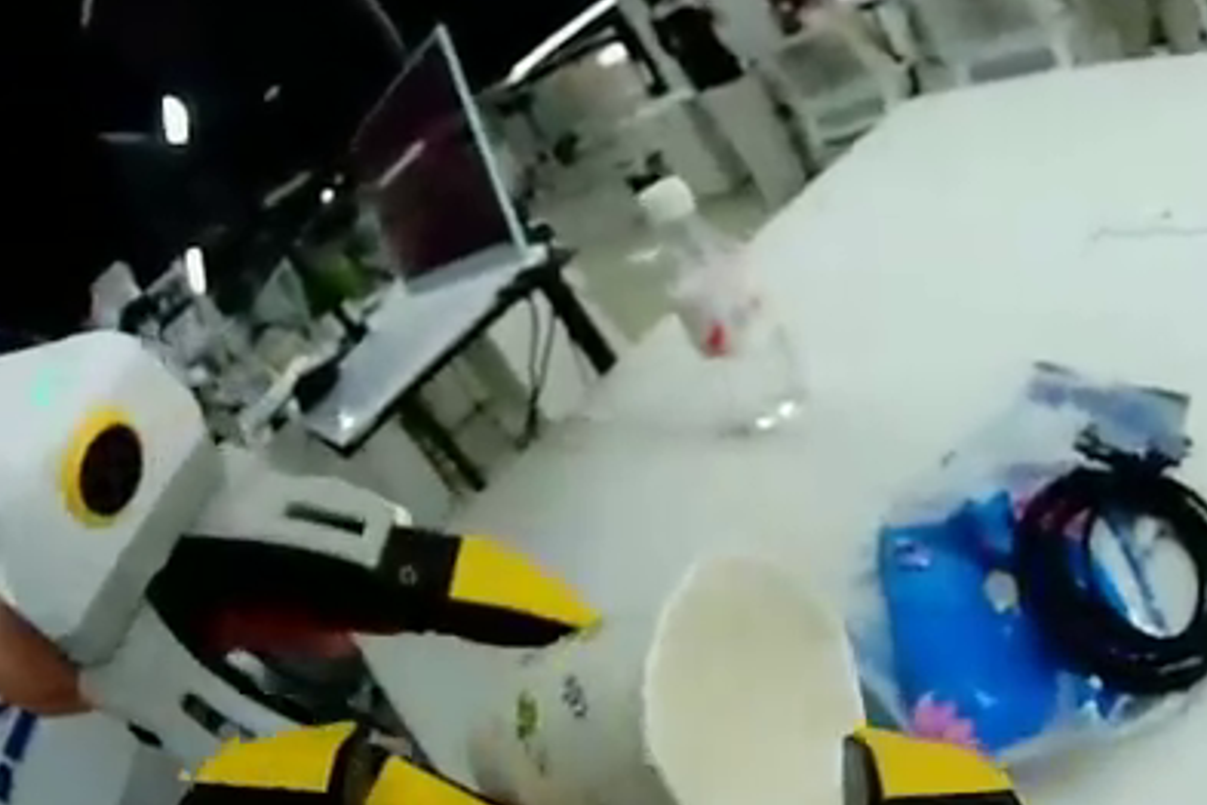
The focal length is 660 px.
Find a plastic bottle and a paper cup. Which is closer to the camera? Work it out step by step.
Plastic bottle: at (726, 314), depth: about 39.7 cm
Paper cup: at (686, 735), depth: about 10.3 cm
Comparison: 10.3 < 39.7
Closer: paper cup
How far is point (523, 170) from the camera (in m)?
4.846
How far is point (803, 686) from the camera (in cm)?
12.3
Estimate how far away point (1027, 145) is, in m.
0.571
